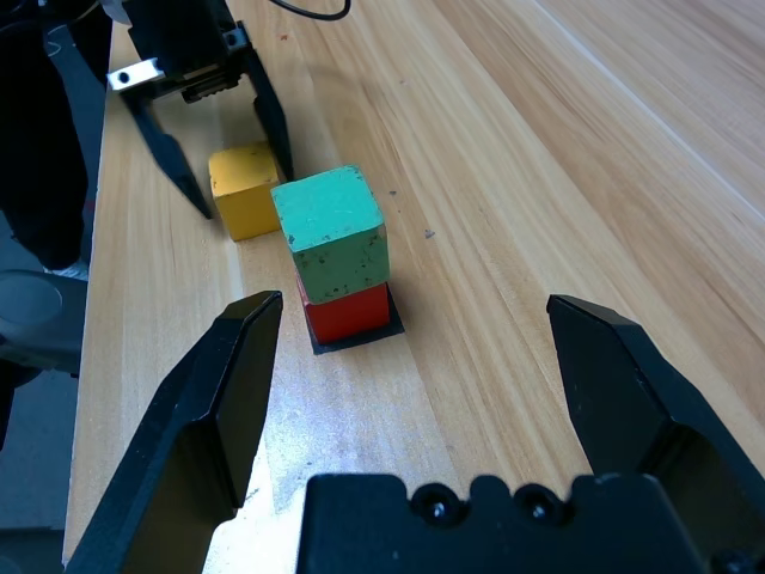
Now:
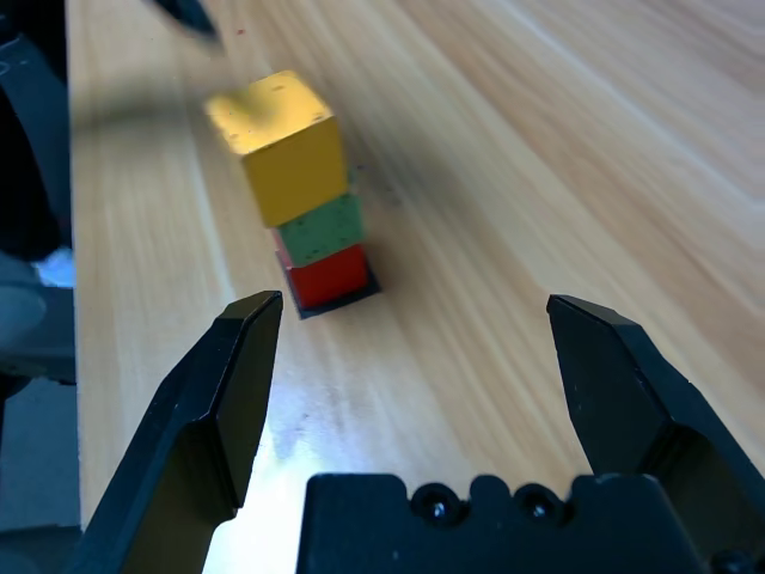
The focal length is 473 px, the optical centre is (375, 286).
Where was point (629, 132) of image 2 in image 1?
[685, 182]
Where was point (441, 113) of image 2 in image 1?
[484, 142]
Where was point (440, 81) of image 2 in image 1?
[485, 108]
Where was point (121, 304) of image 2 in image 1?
[131, 317]
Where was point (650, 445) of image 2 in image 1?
on the gripper
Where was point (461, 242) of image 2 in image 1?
[493, 287]
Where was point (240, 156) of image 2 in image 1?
moved
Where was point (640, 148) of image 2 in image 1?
[696, 201]
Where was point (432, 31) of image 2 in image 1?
[481, 53]
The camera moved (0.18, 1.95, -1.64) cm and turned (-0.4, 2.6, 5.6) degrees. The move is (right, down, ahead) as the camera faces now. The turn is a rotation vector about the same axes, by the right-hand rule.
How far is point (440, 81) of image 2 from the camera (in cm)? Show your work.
In image 1: (485, 108)
Lens distortion: small
Corrected for the turn = (485, 108) rotated by (0.4, -2.6, -5.6) degrees = (445, 97)
Shift in y = 97 - 81 = 16 px
Pixels from centre = 97 - 286 = -189 px
Depth = (focal length * move down - pixels from centre * move ahead) / shift = (473 * 1.95 - (-189) * (-1.64)) / 16 = (922.35 - 309.96) / 16 = 612.39 / 16 = 38.3 cm
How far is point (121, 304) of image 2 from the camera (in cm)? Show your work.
In image 1: (131, 317)
Lens distortion: small
Corrected for the turn = (131, 317) rotated by (0.4, -2.6, -5.6) degrees = (108, 340)
Shift in y = 340 - 304 = 36 px
Pixels from centre = 340 - 286 = 54 px
Depth = (focal length * move down - pixels from centre * move ahead) / shift = (473 * 1.95 - 54 * (-1.64)) / 36 = (922.35 - (-88.56)) / 36 = 1010.91 / 36 = 28.1 cm
